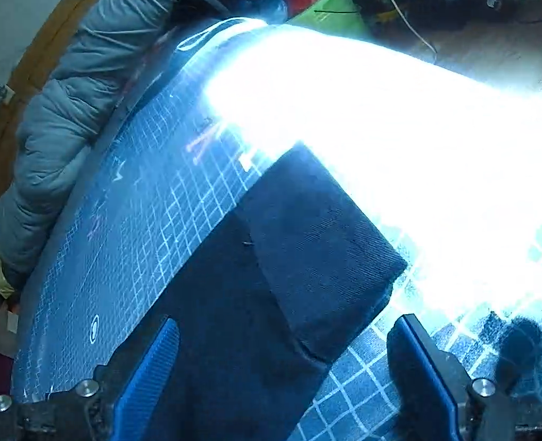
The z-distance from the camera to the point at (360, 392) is 0.122 m.
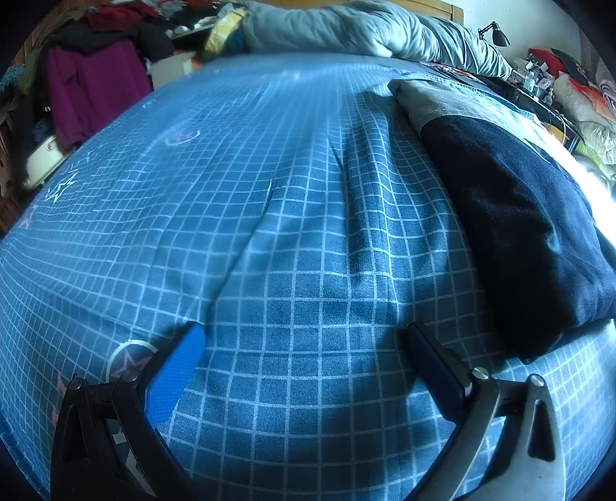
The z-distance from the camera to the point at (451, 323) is 0.103 m.
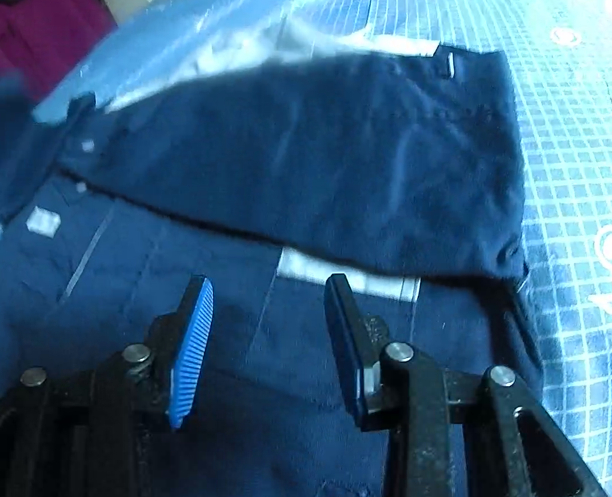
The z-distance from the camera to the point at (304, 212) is 0.197 m.
